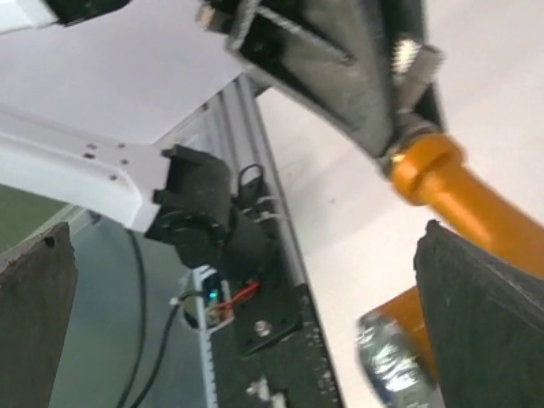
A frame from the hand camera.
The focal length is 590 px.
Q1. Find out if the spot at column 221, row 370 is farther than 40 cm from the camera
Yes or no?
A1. yes

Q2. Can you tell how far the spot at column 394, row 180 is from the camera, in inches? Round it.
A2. 8 in

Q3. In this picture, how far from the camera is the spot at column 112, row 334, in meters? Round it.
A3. 0.70 m

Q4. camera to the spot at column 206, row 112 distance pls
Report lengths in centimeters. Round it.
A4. 82 cm

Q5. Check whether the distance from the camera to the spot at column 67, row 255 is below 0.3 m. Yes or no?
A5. yes

